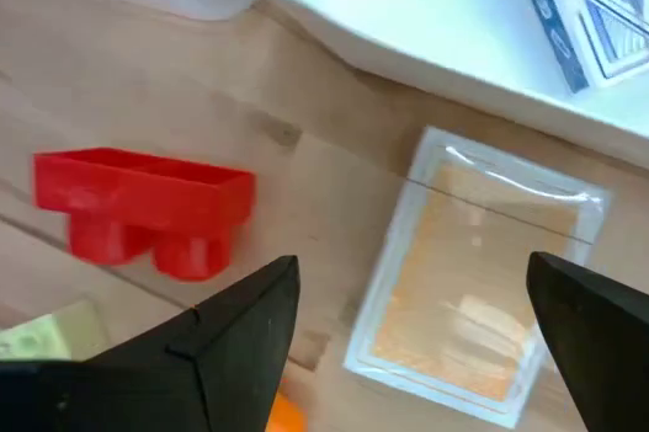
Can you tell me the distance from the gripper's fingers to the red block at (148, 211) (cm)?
9.0 centimeters
